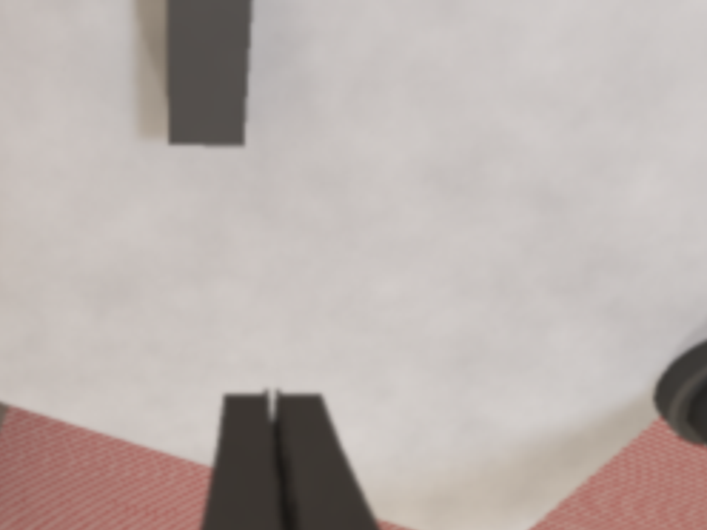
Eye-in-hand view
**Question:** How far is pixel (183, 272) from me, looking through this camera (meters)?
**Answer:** Close to 0.369 meters.

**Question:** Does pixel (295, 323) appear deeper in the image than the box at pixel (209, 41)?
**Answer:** Yes

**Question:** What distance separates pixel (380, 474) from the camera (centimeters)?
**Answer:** Somewhere near 49.8 centimeters.

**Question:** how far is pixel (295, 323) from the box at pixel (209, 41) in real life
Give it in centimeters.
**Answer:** roughly 19.4 centimeters

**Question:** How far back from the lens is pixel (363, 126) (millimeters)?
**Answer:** Around 343 millimeters.

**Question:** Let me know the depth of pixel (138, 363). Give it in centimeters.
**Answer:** Roughly 39.9 centimeters from the viewpoint.

